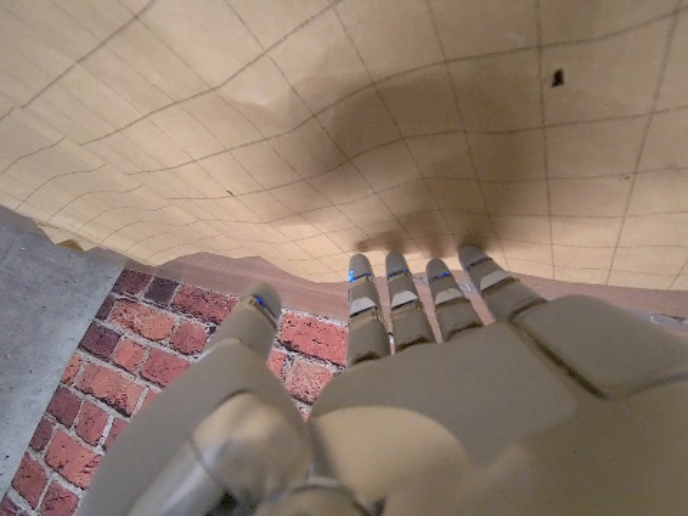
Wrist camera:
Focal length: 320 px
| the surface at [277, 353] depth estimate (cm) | 60 |
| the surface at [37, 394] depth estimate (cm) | 79 |
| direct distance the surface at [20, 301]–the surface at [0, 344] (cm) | 9 |
